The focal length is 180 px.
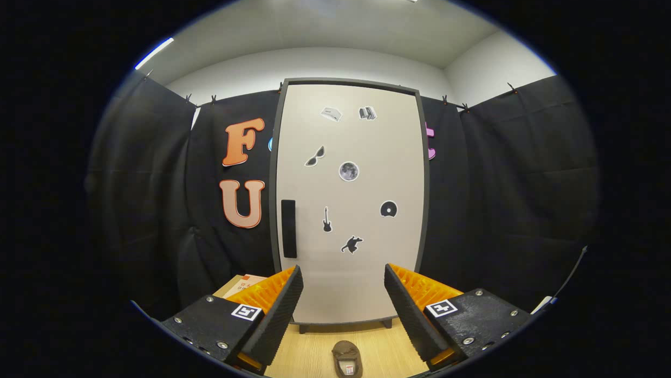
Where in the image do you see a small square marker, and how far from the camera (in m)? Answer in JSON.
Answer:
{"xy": [246, 312], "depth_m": 0.061}

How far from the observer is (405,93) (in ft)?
1.22

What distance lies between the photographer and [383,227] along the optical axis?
36.3cm

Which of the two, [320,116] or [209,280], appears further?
[209,280]

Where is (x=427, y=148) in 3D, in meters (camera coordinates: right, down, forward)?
(0.214, -0.110, 0.369)

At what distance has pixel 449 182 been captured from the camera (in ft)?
3.06

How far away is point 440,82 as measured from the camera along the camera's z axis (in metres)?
1.02

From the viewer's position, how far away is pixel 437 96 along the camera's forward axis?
1016 millimetres

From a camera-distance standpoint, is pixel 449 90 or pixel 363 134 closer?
pixel 363 134

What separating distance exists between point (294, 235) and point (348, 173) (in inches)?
6.97

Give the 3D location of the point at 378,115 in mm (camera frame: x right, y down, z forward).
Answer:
(96, -194, 365)

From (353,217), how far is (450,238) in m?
0.92

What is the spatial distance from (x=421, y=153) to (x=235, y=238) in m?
0.99

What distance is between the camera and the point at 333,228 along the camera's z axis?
1.179 ft

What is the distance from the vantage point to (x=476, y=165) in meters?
0.81

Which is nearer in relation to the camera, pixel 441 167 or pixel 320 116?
pixel 320 116

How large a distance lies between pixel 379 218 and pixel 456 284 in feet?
3.33

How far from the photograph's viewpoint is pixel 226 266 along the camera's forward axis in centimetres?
84.1

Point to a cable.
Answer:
(569,277)
